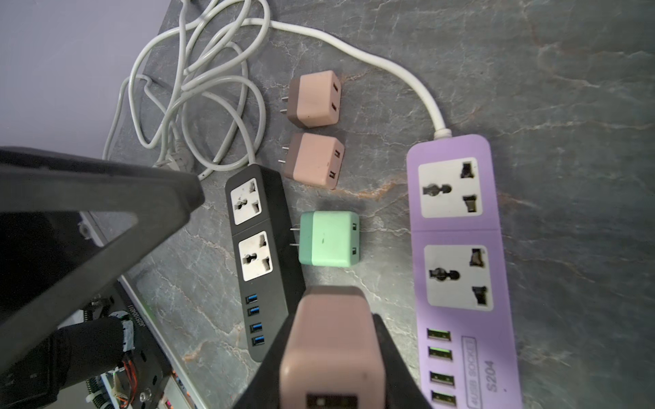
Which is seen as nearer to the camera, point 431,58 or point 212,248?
point 431,58

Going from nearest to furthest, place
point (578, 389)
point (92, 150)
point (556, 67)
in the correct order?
point (578, 389) < point (556, 67) < point (92, 150)

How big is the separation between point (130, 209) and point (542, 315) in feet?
0.708

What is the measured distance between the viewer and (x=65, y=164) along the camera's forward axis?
0.313 ft

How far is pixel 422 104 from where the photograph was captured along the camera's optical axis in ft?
0.626

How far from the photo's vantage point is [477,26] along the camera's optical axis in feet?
0.593

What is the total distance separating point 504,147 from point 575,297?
94mm

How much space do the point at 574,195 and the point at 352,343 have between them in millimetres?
170

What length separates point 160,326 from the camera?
298 millimetres

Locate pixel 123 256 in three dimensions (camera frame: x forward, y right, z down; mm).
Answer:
(78, -70, 19)

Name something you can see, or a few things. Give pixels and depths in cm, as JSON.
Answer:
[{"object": "pink-and-brown cube plug", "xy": [329, 357], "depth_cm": 5.6}, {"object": "lilac plastic power strip", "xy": [457, 227], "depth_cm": 14.0}]

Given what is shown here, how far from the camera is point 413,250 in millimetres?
149

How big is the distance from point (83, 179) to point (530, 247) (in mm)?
221

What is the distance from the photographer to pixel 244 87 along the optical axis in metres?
0.285

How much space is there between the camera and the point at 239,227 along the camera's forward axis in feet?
0.721

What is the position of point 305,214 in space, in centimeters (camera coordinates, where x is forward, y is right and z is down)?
(19.5, -2.1, 1.3)

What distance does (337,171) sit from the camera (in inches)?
8.30

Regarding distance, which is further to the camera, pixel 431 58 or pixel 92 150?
pixel 92 150
